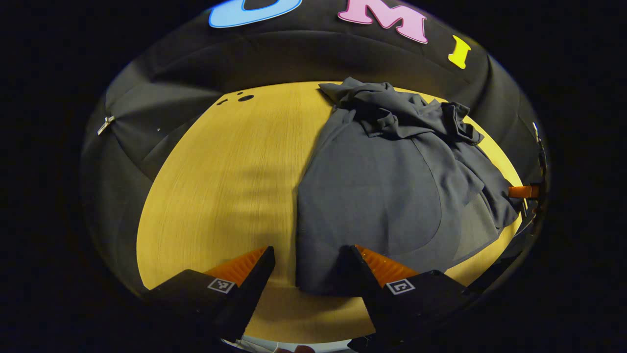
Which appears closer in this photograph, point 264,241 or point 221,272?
point 221,272

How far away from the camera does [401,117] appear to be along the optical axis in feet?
0.723

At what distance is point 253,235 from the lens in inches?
6.05

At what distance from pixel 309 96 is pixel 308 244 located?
0.415 meters

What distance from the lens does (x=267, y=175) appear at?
205 millimetres

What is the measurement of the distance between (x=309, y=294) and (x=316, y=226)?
0.271ft

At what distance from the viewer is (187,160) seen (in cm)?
23.9

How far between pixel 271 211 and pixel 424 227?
0.181 meters

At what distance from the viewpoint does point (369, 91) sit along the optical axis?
0.221 metres

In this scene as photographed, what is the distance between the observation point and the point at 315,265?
0.418 ft

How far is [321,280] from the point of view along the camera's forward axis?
0.386 ft

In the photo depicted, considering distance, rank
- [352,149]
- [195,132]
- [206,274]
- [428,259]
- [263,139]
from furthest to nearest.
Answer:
[195,132] → [263,139] → [352,149] → [428,259] → [206,274]

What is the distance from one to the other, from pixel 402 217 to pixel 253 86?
64.1 centimetres

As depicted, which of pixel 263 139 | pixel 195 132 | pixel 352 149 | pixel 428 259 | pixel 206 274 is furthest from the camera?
pixel 195 132

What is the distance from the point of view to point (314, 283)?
0.116m

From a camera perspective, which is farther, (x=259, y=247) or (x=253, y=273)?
(x=259, y=247)

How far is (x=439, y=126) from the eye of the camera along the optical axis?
20.6cm

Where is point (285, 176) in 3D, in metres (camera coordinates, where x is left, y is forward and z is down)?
(0.036, 0.204, -0.004)

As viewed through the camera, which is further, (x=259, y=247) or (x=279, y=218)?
(x=279, y=218)

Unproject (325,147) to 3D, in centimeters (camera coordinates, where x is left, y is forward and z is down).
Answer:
(-1.7, 22.6, -5.3)

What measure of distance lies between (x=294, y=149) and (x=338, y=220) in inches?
5.51

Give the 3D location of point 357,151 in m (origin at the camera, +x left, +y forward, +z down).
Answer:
(-0.066, 0.221, -0.048)

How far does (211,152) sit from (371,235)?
11.74 inches
